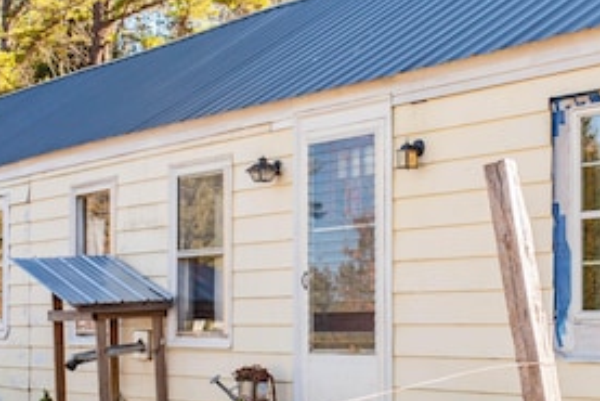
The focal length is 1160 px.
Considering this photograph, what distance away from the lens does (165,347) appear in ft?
33.3

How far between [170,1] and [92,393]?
54.9ft

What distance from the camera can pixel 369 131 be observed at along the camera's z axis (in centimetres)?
820

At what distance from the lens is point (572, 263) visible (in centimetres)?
674

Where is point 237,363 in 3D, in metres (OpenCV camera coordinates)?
(-0.51, 1.31, 9.33)

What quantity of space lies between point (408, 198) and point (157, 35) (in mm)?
21889

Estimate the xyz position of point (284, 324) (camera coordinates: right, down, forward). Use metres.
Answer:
(-0.12, 0.95, 8.86)

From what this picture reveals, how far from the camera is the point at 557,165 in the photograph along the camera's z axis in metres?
6.83

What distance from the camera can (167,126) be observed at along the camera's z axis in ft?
33.8

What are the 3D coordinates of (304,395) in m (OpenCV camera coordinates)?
(0.03, 1.45, 8.56)

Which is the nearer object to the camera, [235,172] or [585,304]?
[585,304]

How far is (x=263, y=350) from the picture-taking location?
9.07m

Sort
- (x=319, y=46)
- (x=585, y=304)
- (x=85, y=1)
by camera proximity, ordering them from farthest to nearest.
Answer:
1. (x=85, y=1)
2. (x=319, y=46)
3. (x=585, y=304)

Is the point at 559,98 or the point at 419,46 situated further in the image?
the point at 419,46

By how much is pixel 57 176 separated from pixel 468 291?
19.8ft

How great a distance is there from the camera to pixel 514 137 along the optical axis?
707 cm

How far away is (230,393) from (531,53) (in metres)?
3.32

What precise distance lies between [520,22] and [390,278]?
6.26ft

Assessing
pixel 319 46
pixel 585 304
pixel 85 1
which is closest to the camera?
pixel 585 304

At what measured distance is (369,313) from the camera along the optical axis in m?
8.12

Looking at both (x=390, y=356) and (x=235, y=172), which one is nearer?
(x=390, y=356)

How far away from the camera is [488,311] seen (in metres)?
7.13

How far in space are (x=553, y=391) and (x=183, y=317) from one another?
6809 mm
